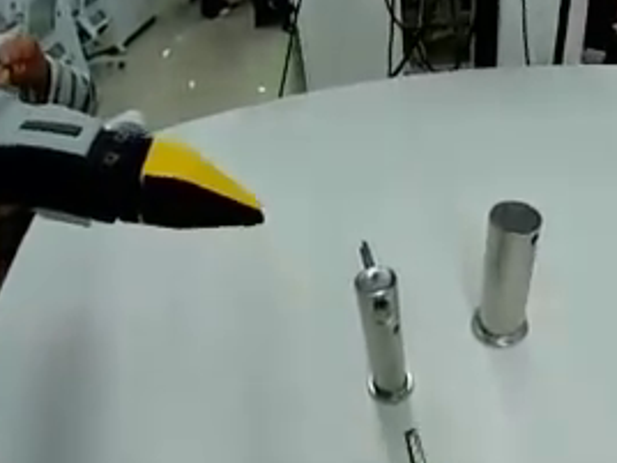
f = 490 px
Q1. What distance is point (482, 153) from the camera at?
A) 160 millimetres B) 315 millimetres
A1. B

Q2. Estimate how far from the lens point (323, 5) is.
A) 3675 millimetres B) 1752 millimetres
A2. B

Q3. If you measured straight from point (371, 24) to point (390, 372) with a ruler, what would you get?
A) 885 millimetres B) 1823 millimetres
A3. B

